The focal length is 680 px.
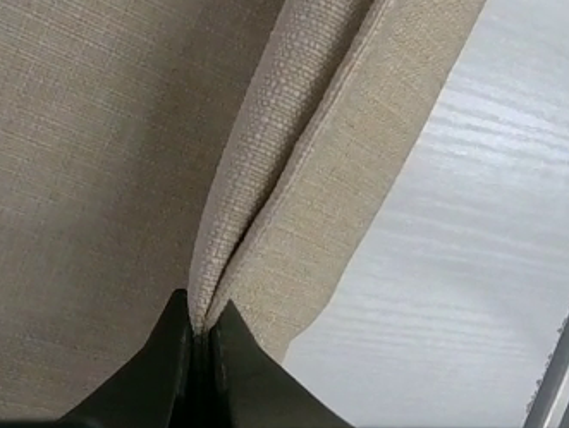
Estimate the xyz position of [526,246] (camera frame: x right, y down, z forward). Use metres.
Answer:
(0.082, 0.011, 0.240)

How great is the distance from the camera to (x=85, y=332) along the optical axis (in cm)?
16.9

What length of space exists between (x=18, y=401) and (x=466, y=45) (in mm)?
159

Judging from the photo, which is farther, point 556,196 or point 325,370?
point 556,196

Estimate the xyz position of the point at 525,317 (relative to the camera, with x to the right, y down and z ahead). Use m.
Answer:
(0.085, 0.037, 0.250)

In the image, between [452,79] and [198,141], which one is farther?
[452,79]

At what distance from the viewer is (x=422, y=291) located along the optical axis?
0.728ft

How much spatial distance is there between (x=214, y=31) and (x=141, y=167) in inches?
1.45

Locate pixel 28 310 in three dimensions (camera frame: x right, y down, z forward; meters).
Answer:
(-0.063, 0.024, 0.159)

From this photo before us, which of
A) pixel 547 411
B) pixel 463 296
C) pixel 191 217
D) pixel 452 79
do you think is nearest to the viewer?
pixel 191 217

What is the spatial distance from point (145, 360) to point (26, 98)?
0.237ft

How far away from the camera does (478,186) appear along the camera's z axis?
0.723ft

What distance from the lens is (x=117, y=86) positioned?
0.503 feet

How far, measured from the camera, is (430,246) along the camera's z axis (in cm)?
21.8

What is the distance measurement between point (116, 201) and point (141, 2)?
47mm

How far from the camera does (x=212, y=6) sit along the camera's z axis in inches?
6.27

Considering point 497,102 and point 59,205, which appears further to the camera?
point 497,102

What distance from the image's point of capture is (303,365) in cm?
20.7

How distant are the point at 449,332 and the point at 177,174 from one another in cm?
11.6

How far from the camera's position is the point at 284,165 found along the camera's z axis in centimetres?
13.0

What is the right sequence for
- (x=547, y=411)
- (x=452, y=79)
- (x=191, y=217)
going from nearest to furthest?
(x=191, y=217) < (x=452, y=79) < (x=547, y=411)

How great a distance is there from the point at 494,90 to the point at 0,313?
0.15 m

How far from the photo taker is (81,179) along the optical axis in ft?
0.52
